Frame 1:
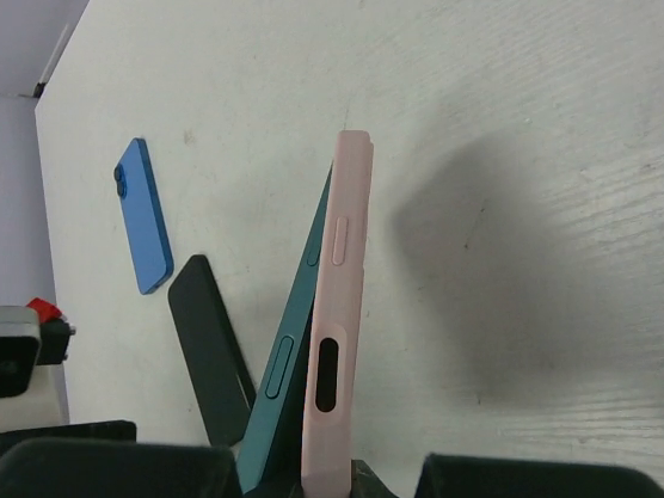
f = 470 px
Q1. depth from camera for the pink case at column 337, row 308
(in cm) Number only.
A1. 10.8

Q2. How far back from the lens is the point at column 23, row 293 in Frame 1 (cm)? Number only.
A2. 70.8

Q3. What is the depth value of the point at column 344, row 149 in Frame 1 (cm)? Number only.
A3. 11.9

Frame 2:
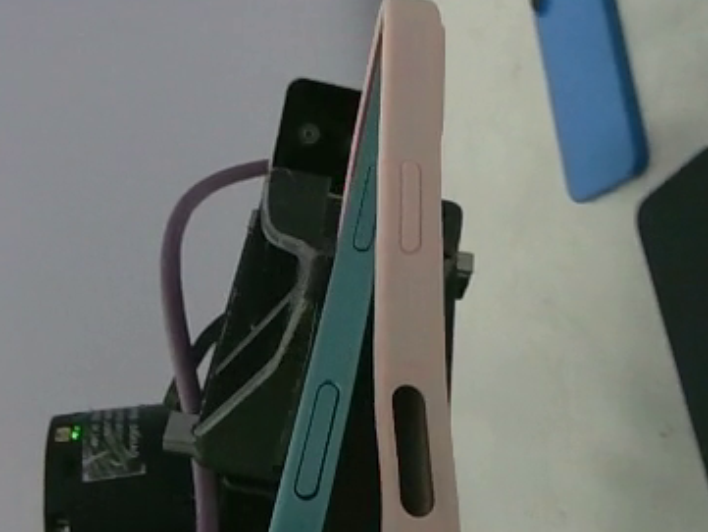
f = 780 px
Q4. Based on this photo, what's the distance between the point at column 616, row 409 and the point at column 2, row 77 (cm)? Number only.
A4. 57.3

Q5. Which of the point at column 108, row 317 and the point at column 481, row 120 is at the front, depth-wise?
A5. point at column 481, row 120

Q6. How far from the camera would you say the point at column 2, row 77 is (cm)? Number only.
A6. 68.3

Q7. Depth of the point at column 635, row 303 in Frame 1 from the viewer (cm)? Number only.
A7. 16.0

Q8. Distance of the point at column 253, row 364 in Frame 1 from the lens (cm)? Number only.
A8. 35.3

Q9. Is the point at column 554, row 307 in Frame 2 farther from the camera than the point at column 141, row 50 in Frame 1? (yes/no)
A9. yes

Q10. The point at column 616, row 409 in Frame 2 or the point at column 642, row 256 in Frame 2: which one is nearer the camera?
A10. point at column 642, row 256 in Frame 2

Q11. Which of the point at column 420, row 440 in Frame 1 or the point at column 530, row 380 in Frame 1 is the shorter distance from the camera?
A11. point at column 530, row 380 in Frame 1

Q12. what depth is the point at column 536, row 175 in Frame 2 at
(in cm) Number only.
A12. 46.7

